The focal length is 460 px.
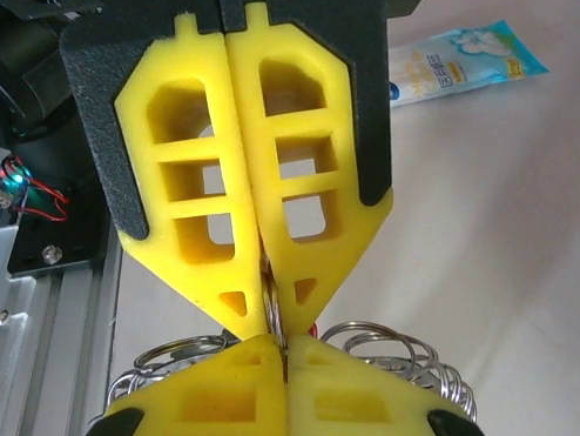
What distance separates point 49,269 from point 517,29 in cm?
46.6

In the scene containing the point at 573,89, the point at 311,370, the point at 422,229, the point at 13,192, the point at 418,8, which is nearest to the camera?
the point at 311,370

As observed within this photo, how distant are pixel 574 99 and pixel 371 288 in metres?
0.246

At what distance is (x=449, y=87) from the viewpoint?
0.383 metres

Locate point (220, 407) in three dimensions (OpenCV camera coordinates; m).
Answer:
(-0.011, 0.030, 0.073)

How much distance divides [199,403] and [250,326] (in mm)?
23

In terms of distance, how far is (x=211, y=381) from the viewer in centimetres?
7.3

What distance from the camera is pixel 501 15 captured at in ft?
1.513

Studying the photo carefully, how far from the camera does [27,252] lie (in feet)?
1.088

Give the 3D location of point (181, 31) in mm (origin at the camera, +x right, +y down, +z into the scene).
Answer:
(-18, -31, 75)

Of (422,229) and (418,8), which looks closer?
(422,229)

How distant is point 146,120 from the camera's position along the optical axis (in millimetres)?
79

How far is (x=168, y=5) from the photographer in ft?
0.244

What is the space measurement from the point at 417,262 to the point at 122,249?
0.681 ft

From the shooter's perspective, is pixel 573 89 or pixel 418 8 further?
pixel 418 8

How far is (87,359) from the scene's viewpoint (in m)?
0.288

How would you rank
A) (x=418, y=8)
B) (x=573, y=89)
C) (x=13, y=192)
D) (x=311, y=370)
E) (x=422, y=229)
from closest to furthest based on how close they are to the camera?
(x=311, y=370), (x=422, y=229), (x=13, y=192), (x=573, y=89), (x=418, y=8)

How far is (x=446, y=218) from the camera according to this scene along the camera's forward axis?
1.052 ft

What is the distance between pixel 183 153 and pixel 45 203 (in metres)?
0.317

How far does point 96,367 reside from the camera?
28.3 cm

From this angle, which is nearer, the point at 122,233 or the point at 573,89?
the point at 122,233

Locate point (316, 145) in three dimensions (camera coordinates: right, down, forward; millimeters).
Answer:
(5, -14, 89)
